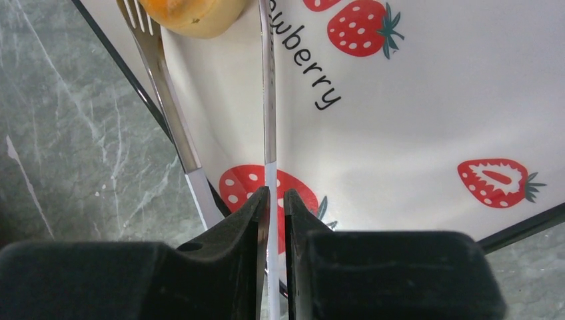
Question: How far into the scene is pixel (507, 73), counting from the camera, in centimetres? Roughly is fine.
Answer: roughly 16 cm

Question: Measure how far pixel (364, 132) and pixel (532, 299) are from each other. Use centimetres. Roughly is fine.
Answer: roughly 15 cm

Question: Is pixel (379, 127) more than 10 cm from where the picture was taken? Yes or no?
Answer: yes

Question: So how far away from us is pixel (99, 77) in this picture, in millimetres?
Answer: roughly 221 mm

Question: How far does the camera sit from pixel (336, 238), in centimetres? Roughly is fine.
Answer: roughly 3 cm

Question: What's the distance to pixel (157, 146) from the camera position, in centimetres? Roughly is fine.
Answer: roughly 22 cm

